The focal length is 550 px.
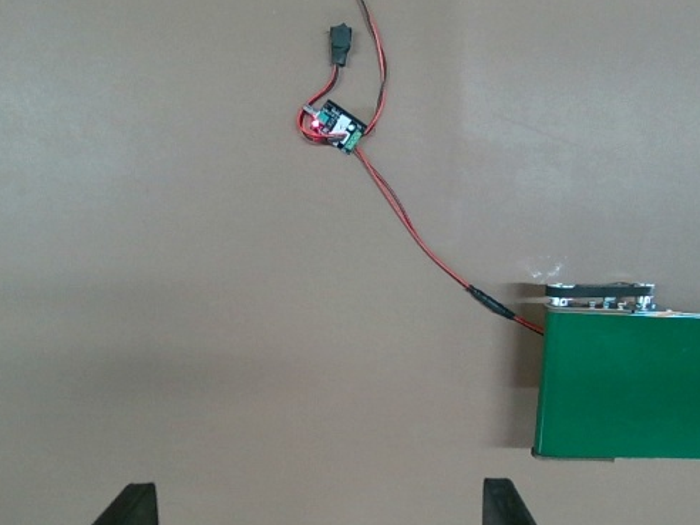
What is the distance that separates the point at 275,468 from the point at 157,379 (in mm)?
166

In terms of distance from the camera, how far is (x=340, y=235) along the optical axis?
590 mm

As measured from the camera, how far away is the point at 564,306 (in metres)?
0.536

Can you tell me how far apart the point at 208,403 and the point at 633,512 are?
0.511 m

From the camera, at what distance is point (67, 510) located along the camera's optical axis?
0.622m

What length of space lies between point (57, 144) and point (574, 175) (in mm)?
541

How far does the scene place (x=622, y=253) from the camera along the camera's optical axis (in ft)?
1.946

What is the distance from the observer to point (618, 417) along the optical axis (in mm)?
540

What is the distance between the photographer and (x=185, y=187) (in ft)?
1.913

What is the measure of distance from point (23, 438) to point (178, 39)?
1.535 feet

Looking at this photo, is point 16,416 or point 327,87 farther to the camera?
point 16,416

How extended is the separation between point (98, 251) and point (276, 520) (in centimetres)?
36.2

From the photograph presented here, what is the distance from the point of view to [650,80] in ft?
1.879

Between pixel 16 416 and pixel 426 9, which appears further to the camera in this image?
pixel 16 416

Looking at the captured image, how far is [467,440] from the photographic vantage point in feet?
2.022

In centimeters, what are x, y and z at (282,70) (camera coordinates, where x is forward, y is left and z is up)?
(57.0, 6.9, 19.5)

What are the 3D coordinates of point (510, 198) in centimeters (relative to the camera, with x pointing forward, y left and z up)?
(58.6, -17.0, 6.8)

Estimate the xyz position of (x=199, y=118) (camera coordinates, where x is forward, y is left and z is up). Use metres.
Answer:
(0.575, 0.154, 0.148)

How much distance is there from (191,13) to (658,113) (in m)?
0.492

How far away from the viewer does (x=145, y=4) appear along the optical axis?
1.846 ft
